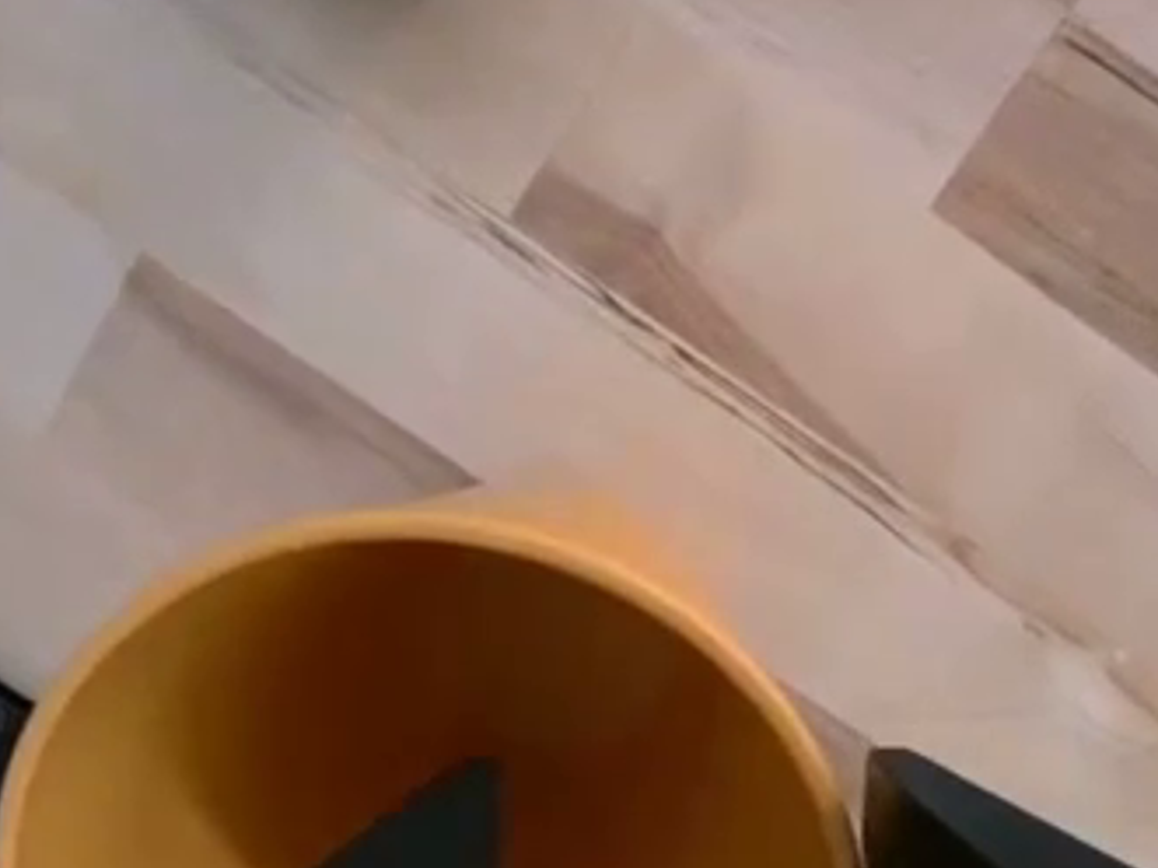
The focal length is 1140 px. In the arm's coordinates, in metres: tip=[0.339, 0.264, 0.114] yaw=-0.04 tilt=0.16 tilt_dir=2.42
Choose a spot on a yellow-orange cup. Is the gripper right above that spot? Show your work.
Yellow-orange cup: pixel (187, 792)
Going straight down, the gripper lands at: (722, 545)
Offset right in the picture ~ -0.065 m
Offset up in the picture ~ -0.015 m
Picture right, in the arm's axes = (cos(yaw), sin(yaw)) = (cos(-0.04), sin(-0.04)) = (0.999, -0.040)
Picture up, in the arm's axes = (-sin(yaw), cos(yaw)) = (0.040, 0.999)
Move = offset right * picture right + offset up * picture up = -0.065 * (0.999, -0.040) + (-0.015) * (0.040, 0.999) = (-0.066, -0.012) m
New position = tip + move = (0.339, 0.264) + (-0.066, -0.012) = (0.273, 0.252) m
Distance to move = sqrt((-0.066)**2 + (-0.012)**2) = 0.067 m
Lined up (within 0.02 m)? 0.067 >= 0.02, so no
